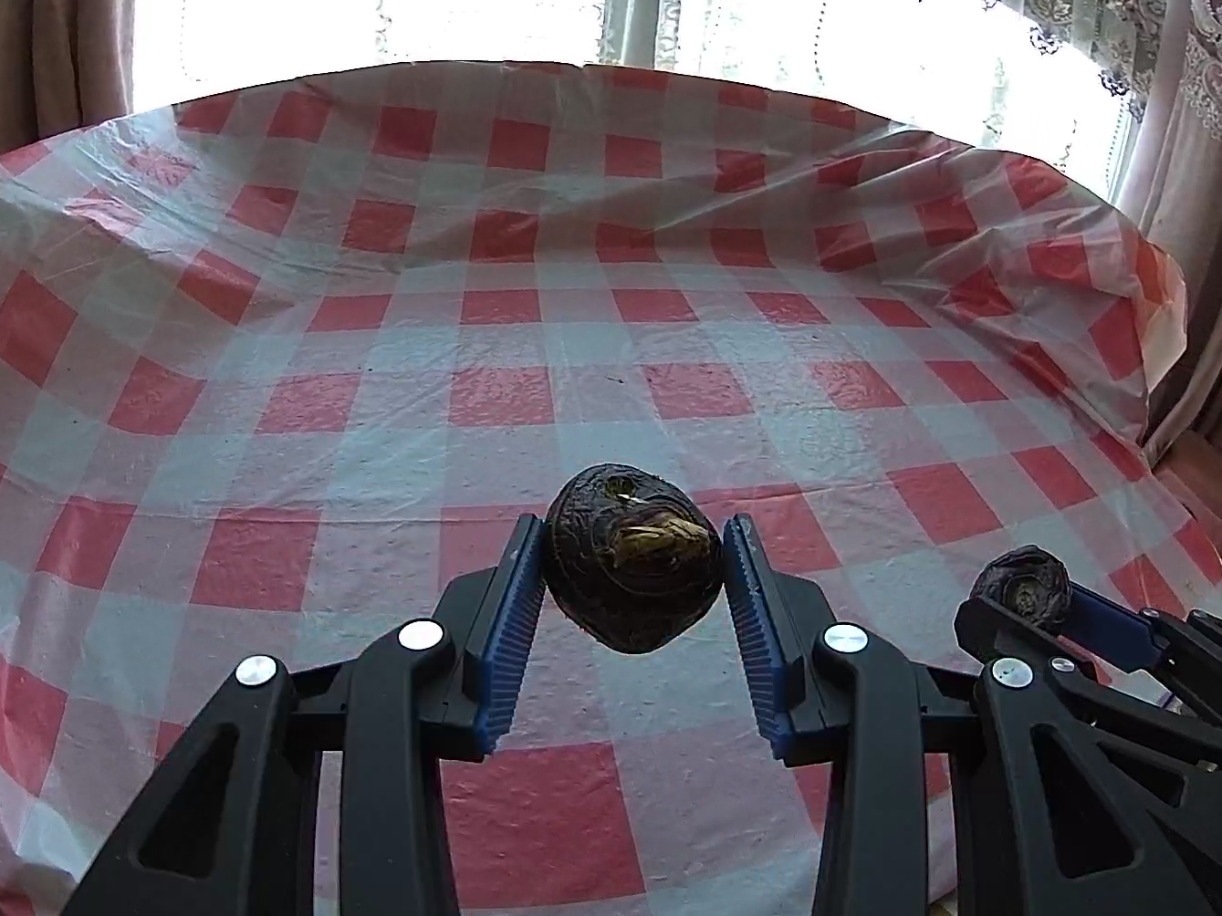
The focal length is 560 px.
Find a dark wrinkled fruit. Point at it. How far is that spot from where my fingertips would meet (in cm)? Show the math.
Where the fingertips would meet: pixel (636, 540), depth ≈ 13.1 cm
Dark wrinkled fruit: pixel (631, 568), depth ≈ 10.4 cm
Ahead = object depth - fingertip depth = 10.4 - 13.1 = -2.7 cm
Right of the fingertips ≈ -0.1 cm
Down from the fingertips ≈ -0.1 cm
Total distance = √(ahead² + right² + down²) = √((-2.7)² + (-0.1)² + (-0.1)²) = 2.7 cm
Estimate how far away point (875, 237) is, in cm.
51.9
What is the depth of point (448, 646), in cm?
7.2
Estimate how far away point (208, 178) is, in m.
0.362
